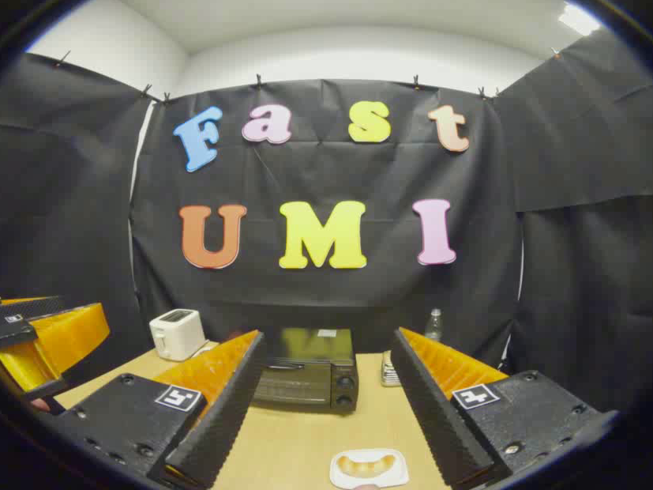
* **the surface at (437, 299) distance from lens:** 37.7 inches.
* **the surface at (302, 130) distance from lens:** 40.1 inches.
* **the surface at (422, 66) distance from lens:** 42.3 inches.
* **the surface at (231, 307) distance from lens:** 38.6 inches.
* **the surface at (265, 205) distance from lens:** 39.7 inches.
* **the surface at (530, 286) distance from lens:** 33.1 inches.
